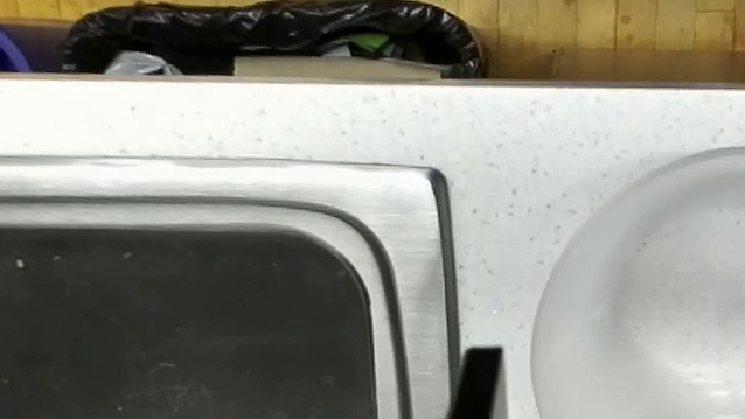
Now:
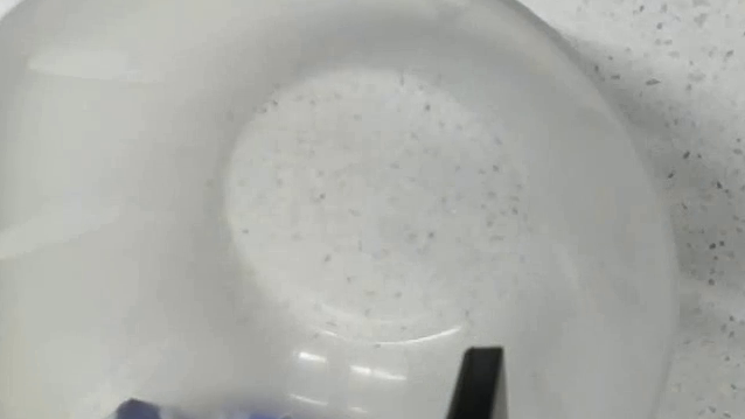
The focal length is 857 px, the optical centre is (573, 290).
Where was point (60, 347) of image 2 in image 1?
[585, 418]
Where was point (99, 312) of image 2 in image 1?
[591, 394]
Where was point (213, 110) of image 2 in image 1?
[617, 259]
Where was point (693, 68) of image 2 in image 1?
out of view
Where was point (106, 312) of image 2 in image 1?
[594, 394]
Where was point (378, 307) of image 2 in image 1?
[726, 356]
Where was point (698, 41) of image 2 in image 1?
out of view
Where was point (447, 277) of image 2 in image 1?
out of view
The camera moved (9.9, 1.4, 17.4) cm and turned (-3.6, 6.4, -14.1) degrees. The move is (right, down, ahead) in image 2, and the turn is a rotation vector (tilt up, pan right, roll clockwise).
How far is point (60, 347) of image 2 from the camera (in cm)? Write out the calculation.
Same point in image 1: (585, 418)
Lens distortion: small
Without the rotation = (585, 418) rotated by (3.6, -6.4, 14.1) degrees = (465, 352)
Parallax in x = 465 - 60 = 405 px
Pixels from centre = 465 - 573 = -108 px
Depth = (focal length * move right - pixels from centre * move ahead) / parallax = (857 * 9.9 - (-108) * 17.4) / 405 = (8484.3 - (-1879.2)) / 405 = 10363.5 / 405 = 25.6 cm
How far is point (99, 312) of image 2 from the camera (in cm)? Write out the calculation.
Same point in image 1: (591, 394)
Lens distortion: small
Without the rotation = (591, 394) rotated by (3.6, -6.4, 14.1) degrees = (477, 330)
Parallax in x = 477 - 99 = 378 px
Pixels from centre = 477 - 573 = -96 px
Depth = (focal length * move right - pixels from centre * move ahead) / parallax = (857 * 9.9 - (-96) * 17.4) / 378 = (8484.3 - (-1670.4)) / 378 = 10154.7 / 378 = 26.9 cm
